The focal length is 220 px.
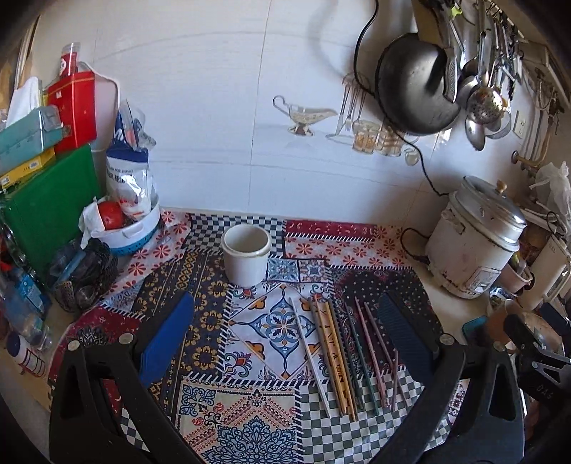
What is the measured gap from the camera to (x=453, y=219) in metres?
0.402

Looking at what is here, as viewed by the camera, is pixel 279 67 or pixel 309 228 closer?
pixel 279 67

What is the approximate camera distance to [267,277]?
1.452 ft

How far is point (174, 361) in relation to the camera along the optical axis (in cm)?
26.7

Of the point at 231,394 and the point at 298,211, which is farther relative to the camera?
the point at 298,211

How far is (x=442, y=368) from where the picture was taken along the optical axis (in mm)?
50

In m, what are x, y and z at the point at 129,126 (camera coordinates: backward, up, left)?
(-0.287, 0.186, 0.282)

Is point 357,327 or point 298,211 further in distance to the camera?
point 298,211

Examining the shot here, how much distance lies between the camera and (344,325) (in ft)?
1.213

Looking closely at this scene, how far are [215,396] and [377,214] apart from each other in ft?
1.802

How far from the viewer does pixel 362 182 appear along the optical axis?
19.63 inches

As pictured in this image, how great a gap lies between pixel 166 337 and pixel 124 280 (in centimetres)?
36.3

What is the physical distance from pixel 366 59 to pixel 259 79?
22.4 centimetres

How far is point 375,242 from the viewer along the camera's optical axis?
0.583 meters

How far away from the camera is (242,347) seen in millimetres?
313

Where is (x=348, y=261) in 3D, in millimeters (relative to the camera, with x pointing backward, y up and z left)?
(-510, -77, -150)

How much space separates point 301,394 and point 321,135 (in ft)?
1.579

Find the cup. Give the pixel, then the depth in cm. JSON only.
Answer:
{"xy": [246, 255], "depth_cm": 35.8}
